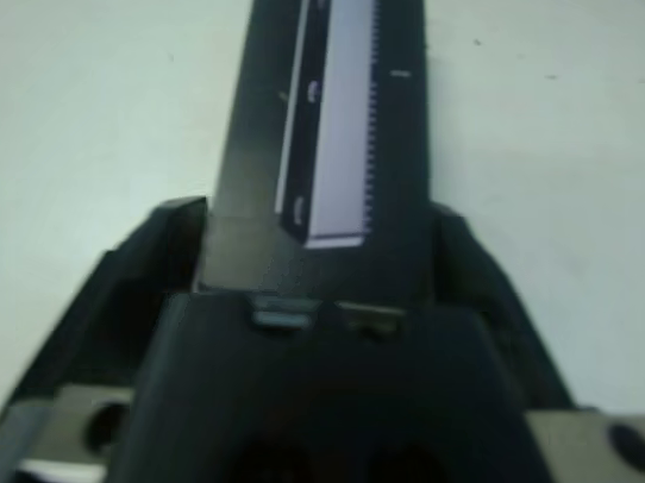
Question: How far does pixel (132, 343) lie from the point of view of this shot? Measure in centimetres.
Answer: ~6.8 cm

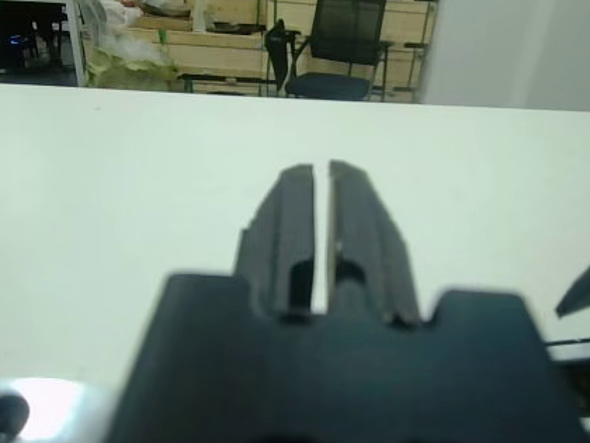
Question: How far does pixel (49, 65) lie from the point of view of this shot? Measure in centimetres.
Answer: ~299.0 cm

